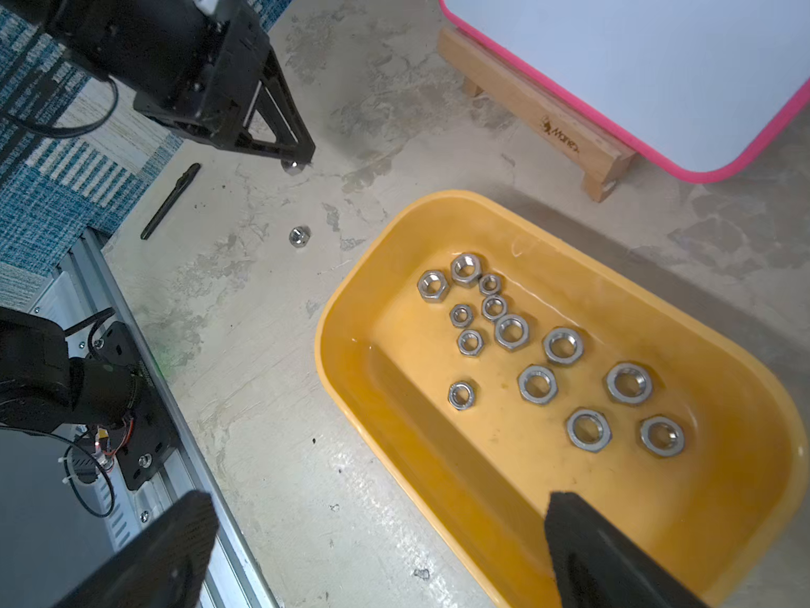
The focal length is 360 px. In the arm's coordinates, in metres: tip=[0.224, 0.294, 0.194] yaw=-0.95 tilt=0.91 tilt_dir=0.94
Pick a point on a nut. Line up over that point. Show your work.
Nut: at (433, 277)
Spot straight below the gripper: (476, 486)
Gap right in the picture ≈ -0.021 m
Gap up in the picture ≈ 0.153 m
Picture right, in the arm's axes = (cos(yaw), sin(yaw)) = (cos(-0.95), sin(-0.95)) = (0.582, -0.813)
Picture up, in the arm's axes = (-sin(yaw), cos(yaw)) = (0.813, 0.582)
Move = gap right × picture right + gap up × picture up = -0.021 × (0.582, -0.813) + 0.153 × (0.813, 0.582) = (0.112, 0.106) m
New position = tip + move = (0.224, 0.294) + (0.112, 0.106) = (0.336, 0.400) m
Distance to move = √(0.112² + 0.106²) = 0.154 m
Lined up before moving (within 0.02 m)? 0.154 ≥ 0.02, so no
